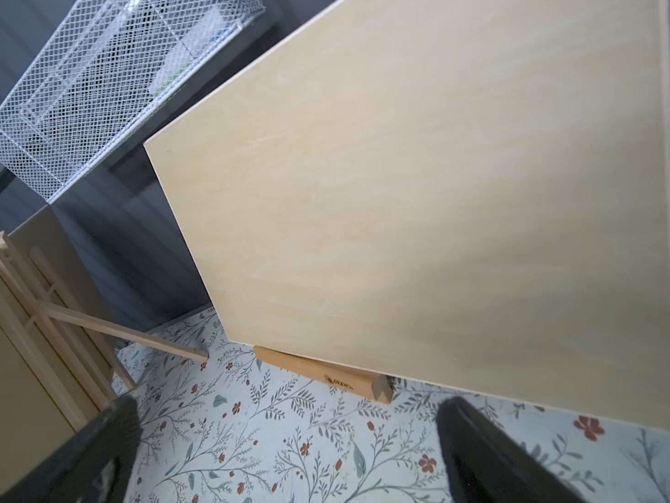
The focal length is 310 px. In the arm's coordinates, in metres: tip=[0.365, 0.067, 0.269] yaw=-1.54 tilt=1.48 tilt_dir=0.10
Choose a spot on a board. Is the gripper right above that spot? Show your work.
Board: pixel (418, 182)
Spot straight below the gripper: below the image
Gap right in the image ≈ 0.075 m
Gap up in the image ≈ 0.150 m
Image right, in the arm's axes = (cos(yaw), sin(yaw)) = (cos(-1.54), sin(-1.54)) = (0.031, -1.000)
Image up, in the arm's axes = (-sin(yaw), cos(yaw)) = (1.000, 0.031)
Move = gap right × image right + gap up × image up = 0.075 × (0.031, -1.000) + 0.150 × (1.000, 0.031) = (0.152, -0.070) m
Target = tip + move = (0.365, 0.067) + (0.152, -0.070) = (0.517, -0.003) m
Length of the move = √(0.152² + (-0.070)²) = 0.167 m
Lined up (within 0.02 m)? 0.167 ≥ 0.02, so no
